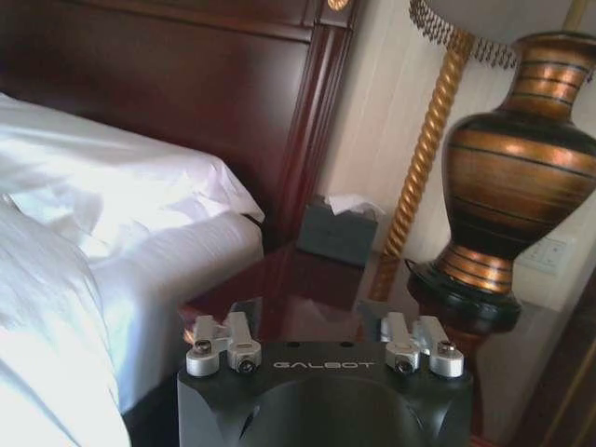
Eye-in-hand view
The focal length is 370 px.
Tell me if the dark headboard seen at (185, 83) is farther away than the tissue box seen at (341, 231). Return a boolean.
true
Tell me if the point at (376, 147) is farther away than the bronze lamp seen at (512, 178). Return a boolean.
true
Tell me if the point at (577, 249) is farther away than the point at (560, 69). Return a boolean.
true
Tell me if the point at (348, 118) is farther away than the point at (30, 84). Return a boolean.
false
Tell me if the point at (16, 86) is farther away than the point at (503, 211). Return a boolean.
true
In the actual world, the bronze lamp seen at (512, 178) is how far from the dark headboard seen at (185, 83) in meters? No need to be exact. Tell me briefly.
Looks like 0.78 meters.
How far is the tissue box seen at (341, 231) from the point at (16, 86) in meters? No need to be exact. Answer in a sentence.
That's roughly 1.11 meters.
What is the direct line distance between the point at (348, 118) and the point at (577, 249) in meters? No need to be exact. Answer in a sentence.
I get 0.58 meters.
